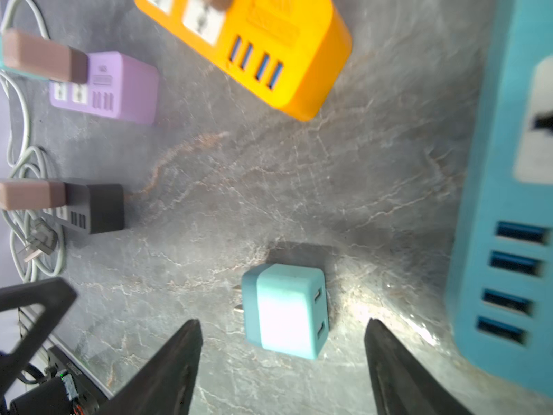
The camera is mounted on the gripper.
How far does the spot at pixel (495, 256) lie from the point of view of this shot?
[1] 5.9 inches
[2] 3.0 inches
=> 2
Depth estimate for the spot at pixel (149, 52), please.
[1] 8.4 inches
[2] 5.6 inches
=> 1
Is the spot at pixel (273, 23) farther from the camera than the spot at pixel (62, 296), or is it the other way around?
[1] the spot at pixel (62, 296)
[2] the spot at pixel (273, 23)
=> 1
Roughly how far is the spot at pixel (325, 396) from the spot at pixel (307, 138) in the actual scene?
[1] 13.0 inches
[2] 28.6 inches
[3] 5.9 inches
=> 3
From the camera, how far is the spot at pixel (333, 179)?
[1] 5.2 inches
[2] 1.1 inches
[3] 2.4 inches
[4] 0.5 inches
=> 1
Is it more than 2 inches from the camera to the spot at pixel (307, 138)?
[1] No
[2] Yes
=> 2
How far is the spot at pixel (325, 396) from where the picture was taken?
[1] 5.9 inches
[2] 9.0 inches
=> 1
